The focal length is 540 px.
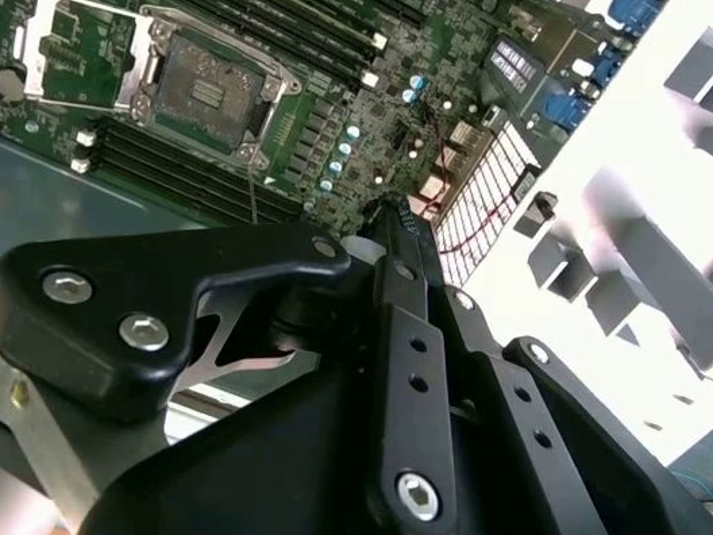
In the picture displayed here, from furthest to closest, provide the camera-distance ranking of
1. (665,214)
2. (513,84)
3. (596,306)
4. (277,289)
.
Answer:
(596,306), (665,214), (513,84), (277,289)

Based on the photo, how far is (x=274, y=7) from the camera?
1.009ft

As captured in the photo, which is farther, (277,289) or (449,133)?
(449,133)

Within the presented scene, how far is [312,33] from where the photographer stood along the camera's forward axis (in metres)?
0.31

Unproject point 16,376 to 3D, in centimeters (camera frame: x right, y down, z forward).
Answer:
(-4.8, 1.6, 7.6)

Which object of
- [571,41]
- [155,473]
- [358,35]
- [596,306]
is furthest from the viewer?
[596,306]

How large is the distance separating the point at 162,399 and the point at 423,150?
0.979ft

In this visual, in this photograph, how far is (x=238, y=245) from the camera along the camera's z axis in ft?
0.34

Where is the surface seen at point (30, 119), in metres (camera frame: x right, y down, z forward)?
(-0.215, -0.097, 0.351)

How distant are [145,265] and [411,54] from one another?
0.27m

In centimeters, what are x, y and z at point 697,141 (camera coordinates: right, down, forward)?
(22.9, -8.5, 35.3)

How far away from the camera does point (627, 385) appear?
0.48m

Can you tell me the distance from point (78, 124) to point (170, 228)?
8.9cm

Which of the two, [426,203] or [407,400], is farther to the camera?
[426,203]

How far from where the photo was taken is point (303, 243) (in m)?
0.11

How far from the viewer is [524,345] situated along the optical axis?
0.392 feet

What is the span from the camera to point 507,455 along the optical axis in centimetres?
8.2

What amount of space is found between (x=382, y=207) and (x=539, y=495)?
0.10m

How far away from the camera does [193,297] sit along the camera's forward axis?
0.09m

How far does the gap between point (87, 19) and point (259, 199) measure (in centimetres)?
14.8

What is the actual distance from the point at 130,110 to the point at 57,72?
0.163 ft

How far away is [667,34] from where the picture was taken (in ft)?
0.56

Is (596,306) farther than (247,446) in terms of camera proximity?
Yes
